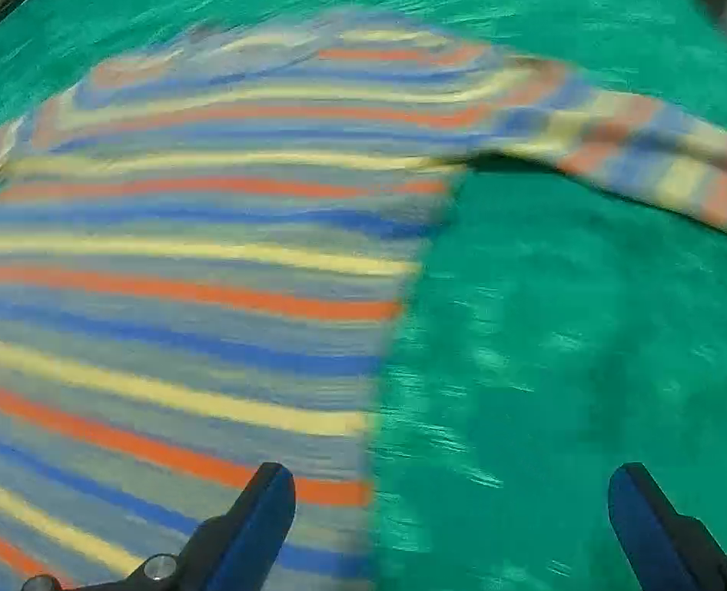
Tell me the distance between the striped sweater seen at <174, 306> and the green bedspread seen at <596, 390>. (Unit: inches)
Approximately 8 in.
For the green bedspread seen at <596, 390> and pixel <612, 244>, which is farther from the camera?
Pixel <612, 244>.
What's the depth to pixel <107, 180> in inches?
Approximately 12 in.
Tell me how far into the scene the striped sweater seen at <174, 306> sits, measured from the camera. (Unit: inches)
Approximately 9 in.
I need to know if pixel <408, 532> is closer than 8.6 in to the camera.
Yes.
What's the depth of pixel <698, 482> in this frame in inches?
Approximately 6 in.
